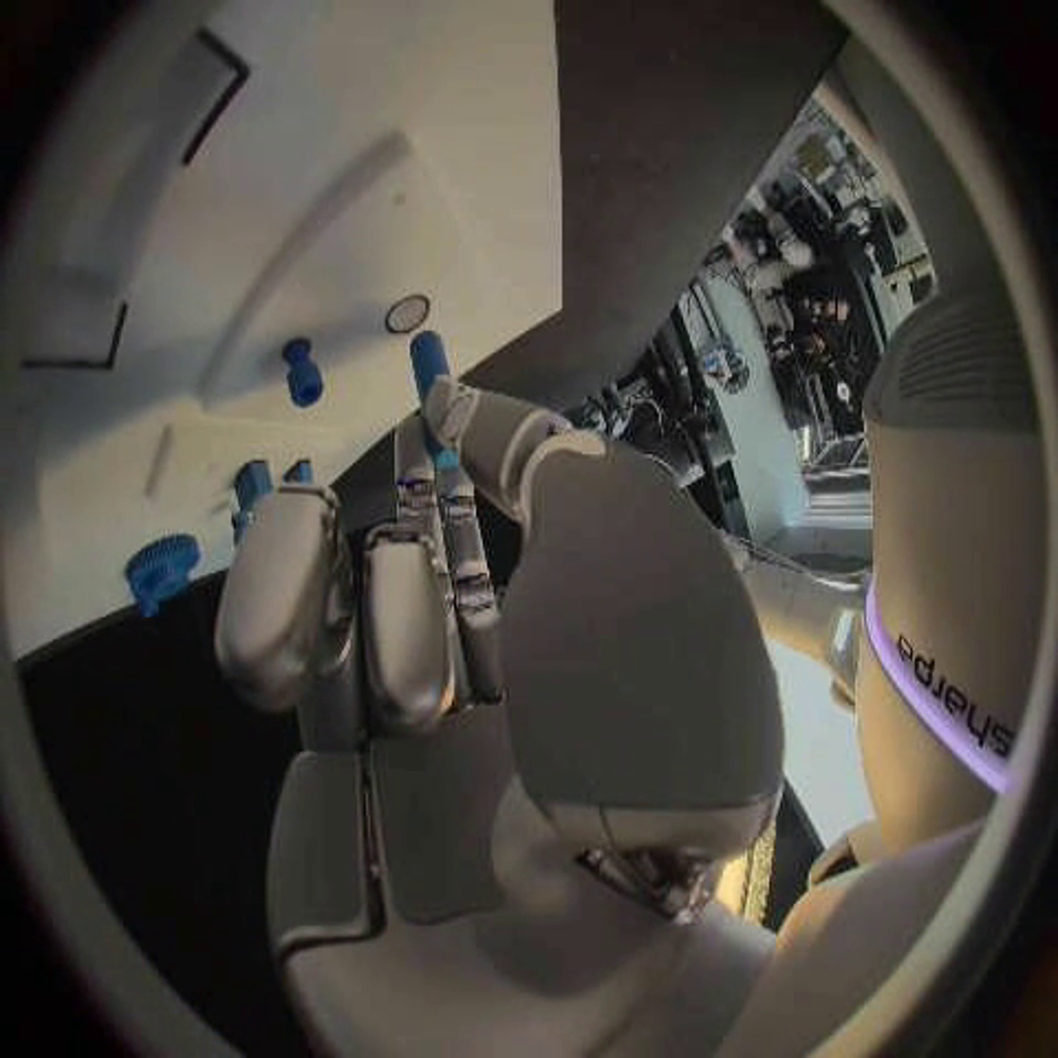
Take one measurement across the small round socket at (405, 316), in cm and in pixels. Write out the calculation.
True size ≈ 2.2 cm
Edges: (390, 332), (426, 296)
Size in the image = √((426 - 390)² + (332 - 296)²) = 51 px
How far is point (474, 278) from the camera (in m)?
0.128
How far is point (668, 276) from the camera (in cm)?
23.5
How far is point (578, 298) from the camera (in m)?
0.203
